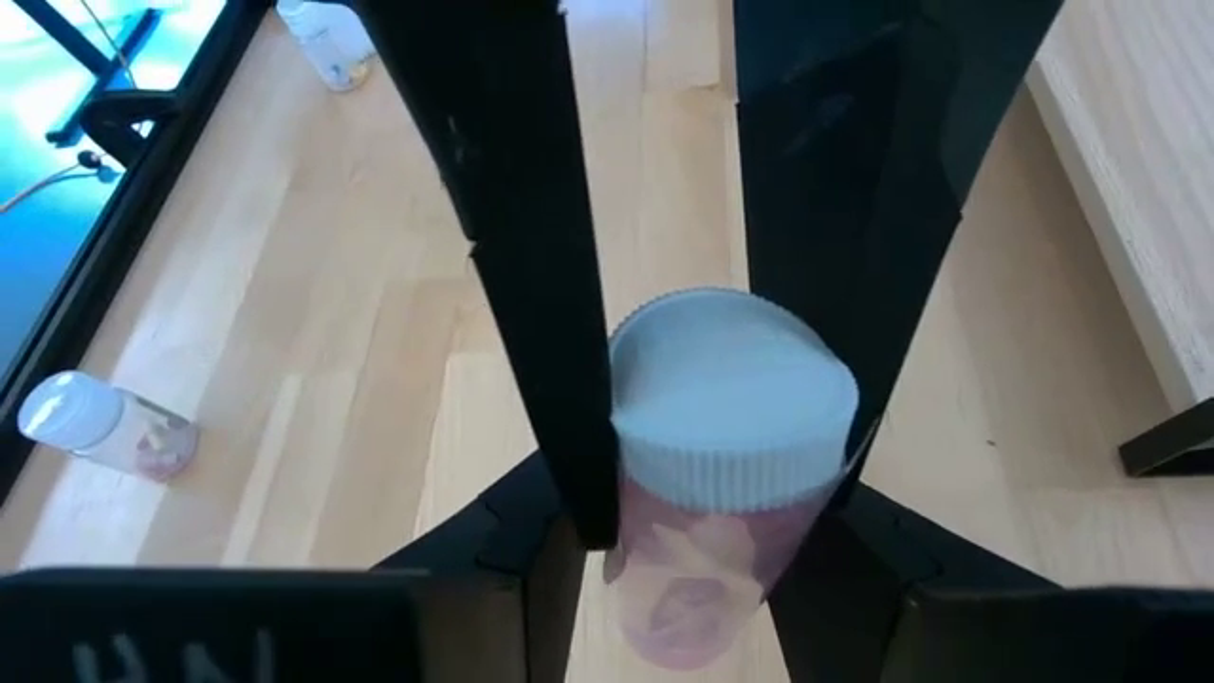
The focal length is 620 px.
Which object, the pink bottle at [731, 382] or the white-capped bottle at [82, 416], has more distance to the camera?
white-capped bottle

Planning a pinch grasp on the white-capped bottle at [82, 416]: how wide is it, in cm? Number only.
3.5

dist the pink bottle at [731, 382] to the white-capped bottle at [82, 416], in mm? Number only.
322

